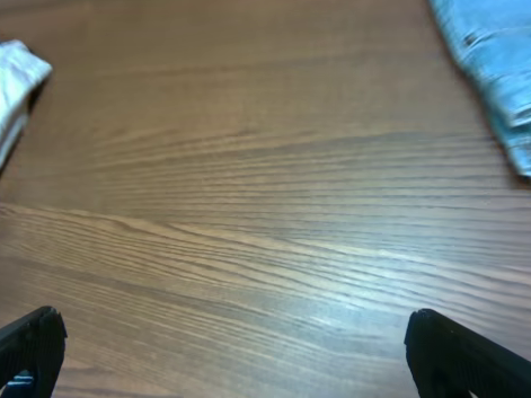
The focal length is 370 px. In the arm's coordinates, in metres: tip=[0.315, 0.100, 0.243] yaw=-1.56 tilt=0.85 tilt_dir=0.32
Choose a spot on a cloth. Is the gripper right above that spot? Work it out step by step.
Cloth: at (522, 35)
Going straight down, the gripper lands at: (331, 332)
Error right in the image: about 0.186 m
Error up in the image: about 0.239 m
Image right, in the arm's axes = (cos(yaw), sin(yaw)) = (cos(-1.56), sin(-1.56)) = (0.011, -1.000)
Image up, in the arm's axes = (-sin(yaw), cos(yaw)) = (1.000, 0.011)
Move = error right * image right + error up * image up = 0.186 * (0.011, -1.000) + 0.239 * (1.000, 0.011) = (0.241, -0.183) m
Goal = tip + move = (0.315, 0.100) + (0.241, -0.183) = (0.556, -0.083) m
Distance to move = sqrt(0.241^2 + (-0.183)^2) = 0.303 m
Lined up (within 0.02 m)? 0.303 >= 0.02, so no
